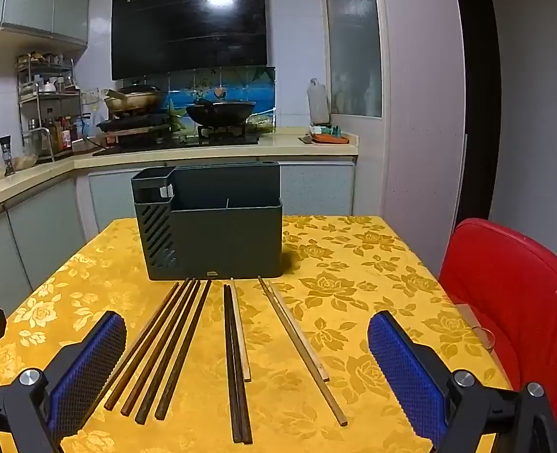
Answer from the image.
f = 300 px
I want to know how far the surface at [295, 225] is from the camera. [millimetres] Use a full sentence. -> The estimated depth of the surface at [295, 225] from the camera is 646 mm.
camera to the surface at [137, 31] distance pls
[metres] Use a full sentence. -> The camera sees the surface at [137, 31] at a depth of 1.207 m.
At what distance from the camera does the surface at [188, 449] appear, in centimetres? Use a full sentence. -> The z-distance from the camera to the surface at [188, 449] is 18.9 cm.
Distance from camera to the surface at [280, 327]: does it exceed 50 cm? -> No.
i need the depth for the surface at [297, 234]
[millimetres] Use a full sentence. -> The surface at [297, 234] appears at a camera distance of 603 mm.
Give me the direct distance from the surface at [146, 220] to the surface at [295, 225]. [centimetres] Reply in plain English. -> Straight-line distance, the surface at [146, 220] to the surface at [295, 225]: 33.5 cm.
